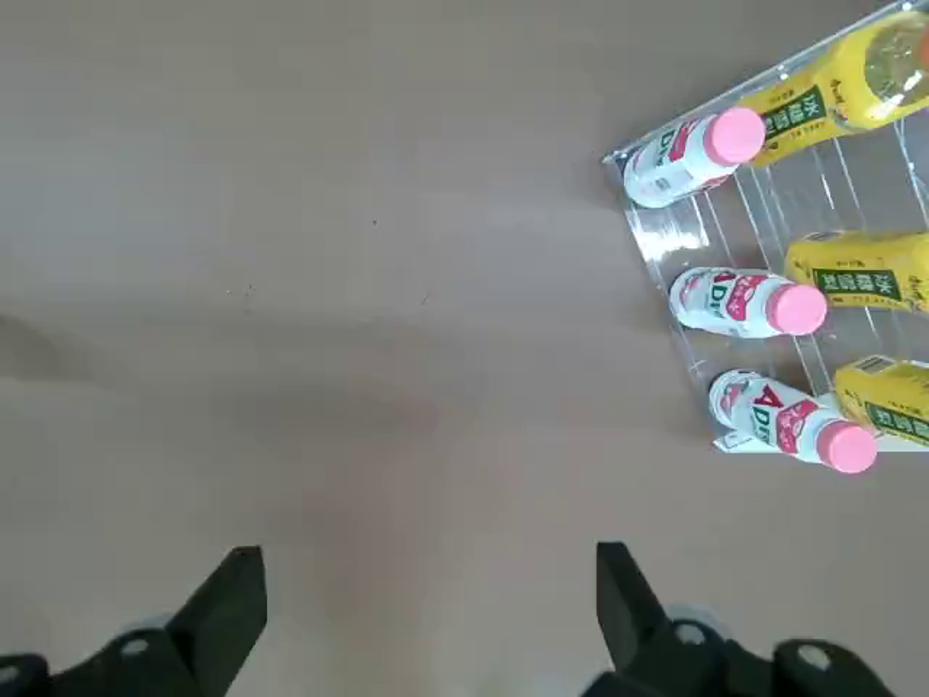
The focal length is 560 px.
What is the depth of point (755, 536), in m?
0.66
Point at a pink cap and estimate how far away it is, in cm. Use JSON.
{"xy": [733, 138], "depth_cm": 40.8}
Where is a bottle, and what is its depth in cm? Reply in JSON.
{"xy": [749, 402], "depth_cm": 55.0}
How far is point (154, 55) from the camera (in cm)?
58.4
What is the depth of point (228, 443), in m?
0.64
